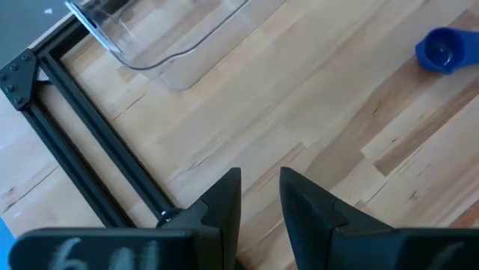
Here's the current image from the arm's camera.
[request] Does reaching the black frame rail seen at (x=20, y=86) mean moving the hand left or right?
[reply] left
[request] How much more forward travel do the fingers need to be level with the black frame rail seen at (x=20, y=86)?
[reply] 22.1cm
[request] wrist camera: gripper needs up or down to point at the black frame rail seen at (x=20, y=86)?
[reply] up
